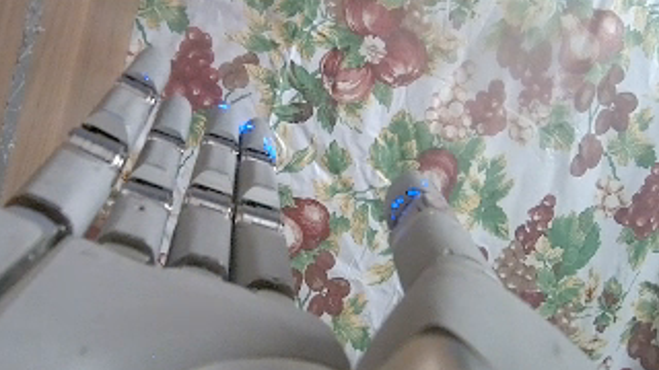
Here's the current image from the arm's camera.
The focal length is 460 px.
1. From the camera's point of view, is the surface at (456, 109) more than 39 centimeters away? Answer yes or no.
yes
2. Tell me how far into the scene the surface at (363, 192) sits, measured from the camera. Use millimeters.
573 millimeters
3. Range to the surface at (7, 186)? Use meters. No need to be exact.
0.25 meters
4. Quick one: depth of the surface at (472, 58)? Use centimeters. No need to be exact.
58 centimeters
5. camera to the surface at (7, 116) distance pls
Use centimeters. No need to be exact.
22 centimeters
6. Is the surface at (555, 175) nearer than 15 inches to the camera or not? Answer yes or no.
no
